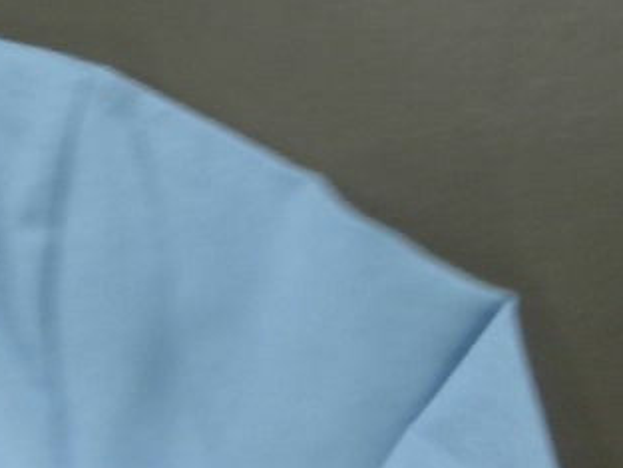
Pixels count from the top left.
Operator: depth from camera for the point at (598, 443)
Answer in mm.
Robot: Depth: 204 mm.
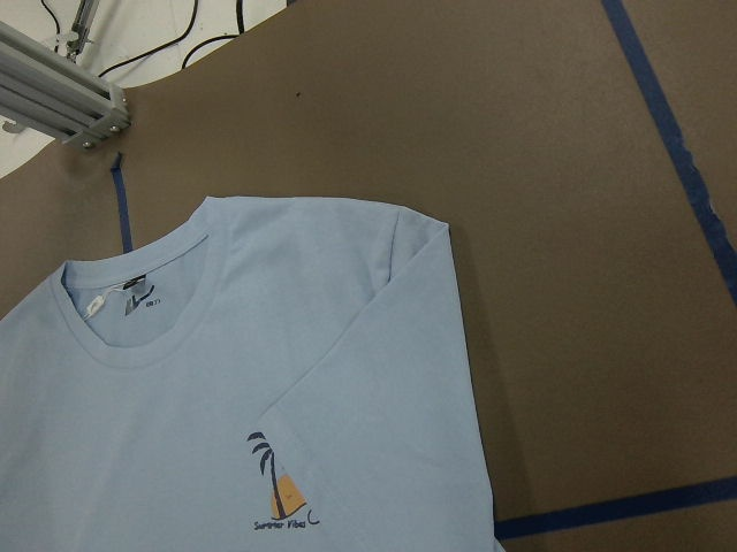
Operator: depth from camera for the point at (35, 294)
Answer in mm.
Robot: Depth: 489 mm.
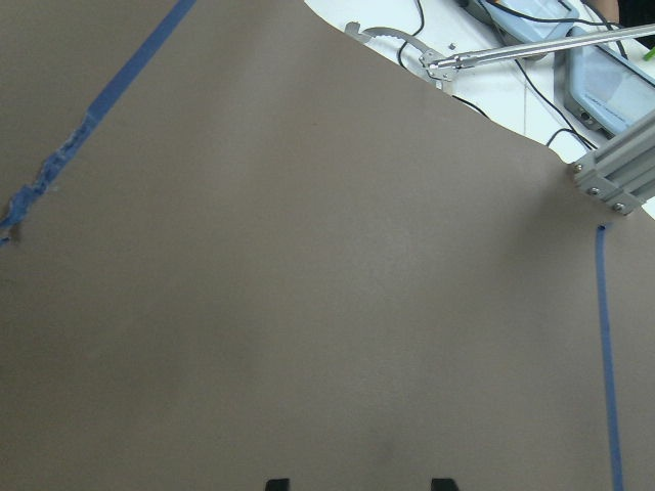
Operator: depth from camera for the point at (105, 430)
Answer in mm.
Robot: Depth: 209 mm.
